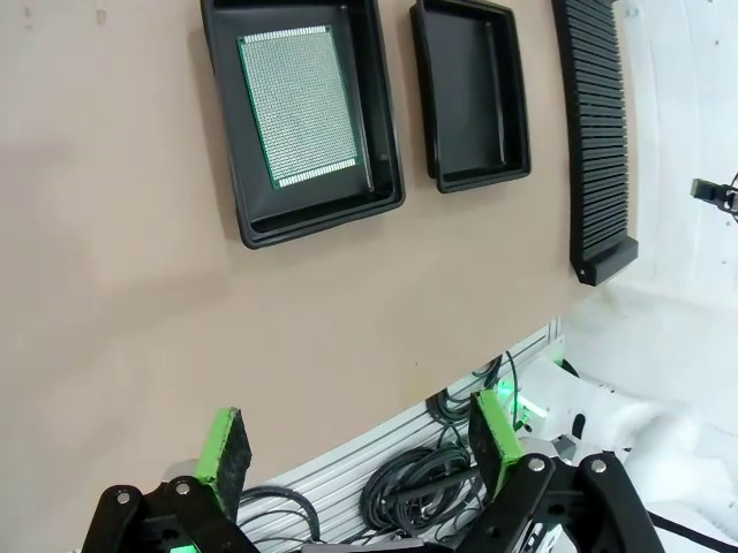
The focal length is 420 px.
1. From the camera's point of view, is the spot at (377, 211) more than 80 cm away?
no
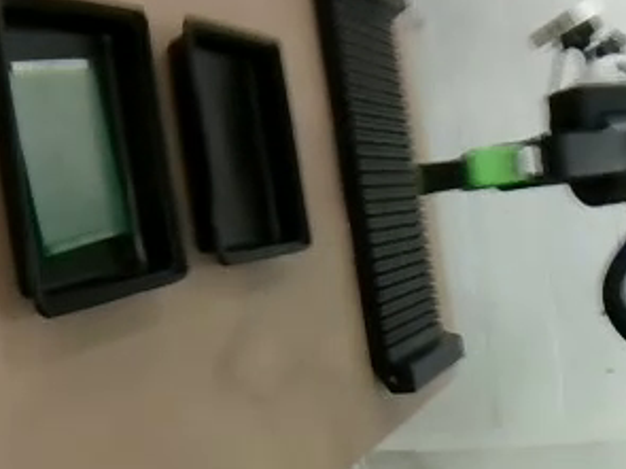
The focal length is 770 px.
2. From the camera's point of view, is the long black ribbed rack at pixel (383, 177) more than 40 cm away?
yes
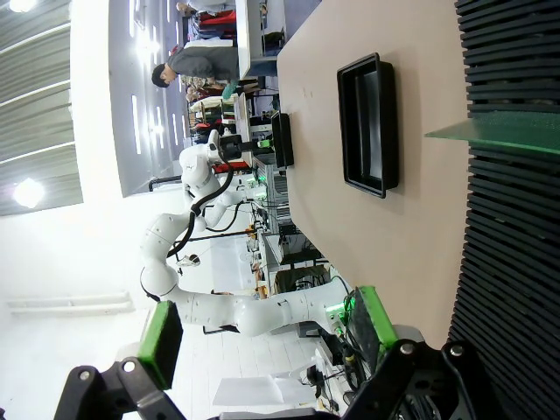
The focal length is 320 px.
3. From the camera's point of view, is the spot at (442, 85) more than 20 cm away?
yes
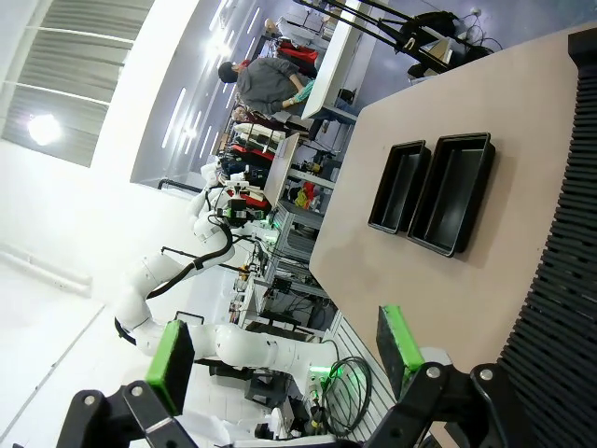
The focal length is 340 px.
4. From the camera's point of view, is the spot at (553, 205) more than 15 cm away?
yes
